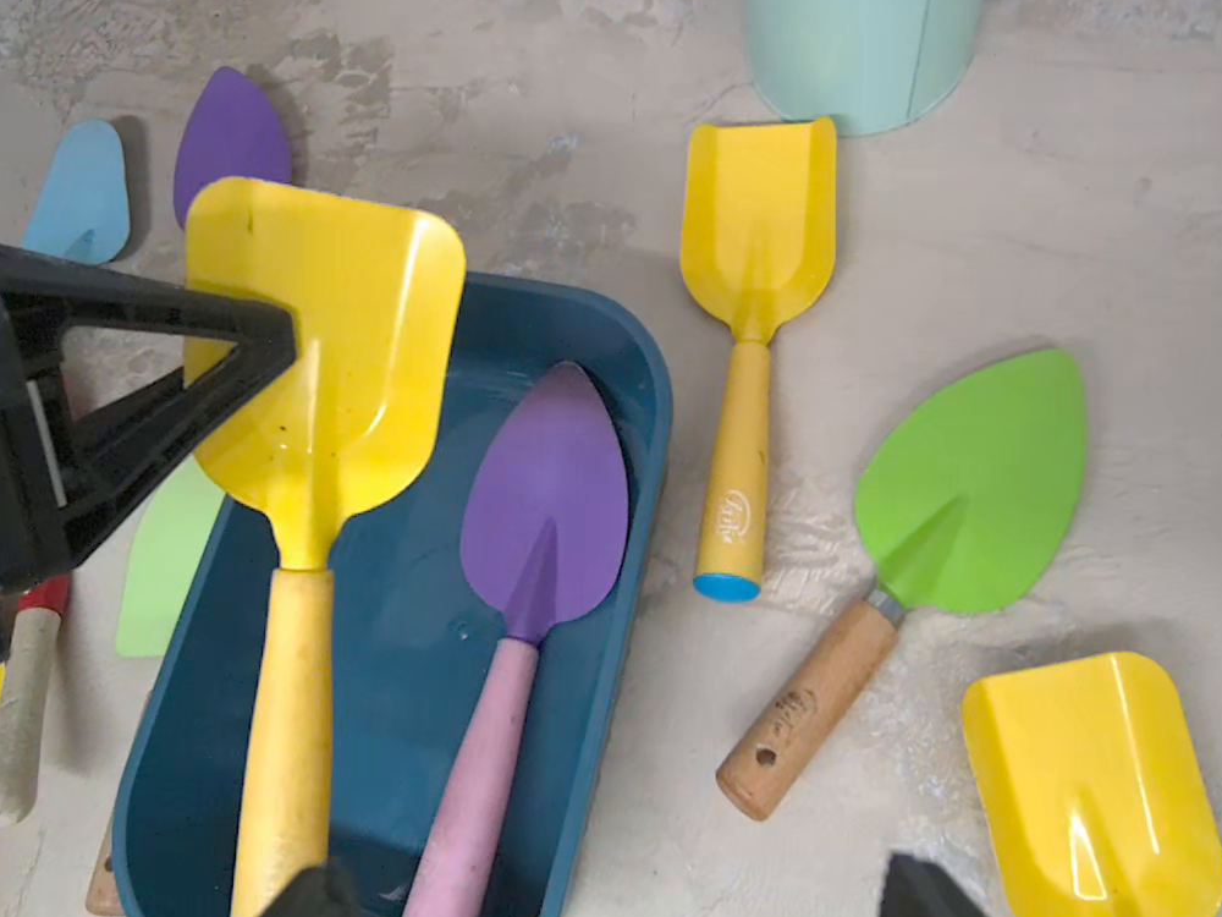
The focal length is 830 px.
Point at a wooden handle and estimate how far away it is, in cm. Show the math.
Location: (791, 726)
Edge pixels: (735, 804), (879, 611)
Apparent span = sqrt((879 - 735)^2 + (804 - 611)^2) = 241 px
Actual span: about 8.3 cm
Distance = focal length * actual span / apparent span = 830 * 8.3 / 241 = 28.6 cm
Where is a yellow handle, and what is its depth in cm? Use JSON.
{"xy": [286, 783], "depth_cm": 21.7}
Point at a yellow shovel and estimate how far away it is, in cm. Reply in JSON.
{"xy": [319, 451], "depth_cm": 23.5}
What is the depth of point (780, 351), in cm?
36.9
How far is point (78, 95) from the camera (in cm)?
53.0
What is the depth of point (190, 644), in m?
0.307
